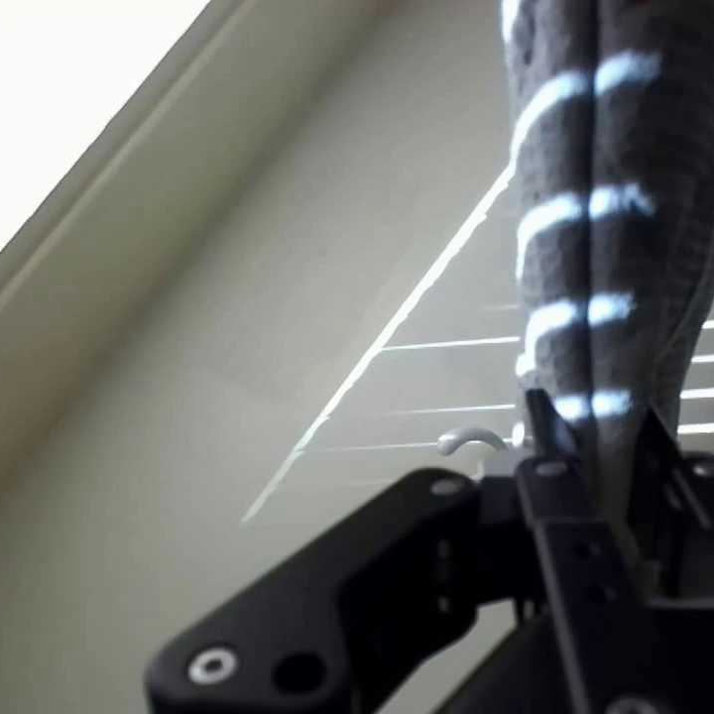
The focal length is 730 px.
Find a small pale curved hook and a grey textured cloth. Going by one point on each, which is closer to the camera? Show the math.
Small pale curved hook: at (465, 434), depth ≈ 35.2 cm
Grey textured cloth: at (641, 75), depth ≈ 12.5 cm
Compare the depths: 12.5 < 35.2
Closer to the camera: grey textured cloth
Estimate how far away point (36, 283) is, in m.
0.32
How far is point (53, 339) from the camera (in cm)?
34.7
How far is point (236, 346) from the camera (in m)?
0.38
